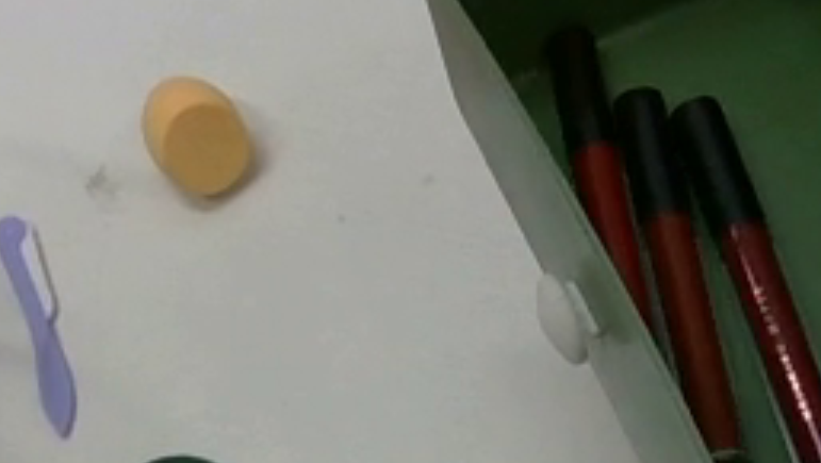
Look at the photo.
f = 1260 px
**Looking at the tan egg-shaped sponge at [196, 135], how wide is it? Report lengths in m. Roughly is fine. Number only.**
0.05

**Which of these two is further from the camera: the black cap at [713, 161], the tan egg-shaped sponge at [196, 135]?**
tan egg-shaped sponge

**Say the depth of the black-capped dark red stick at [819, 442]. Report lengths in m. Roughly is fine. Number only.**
0.27

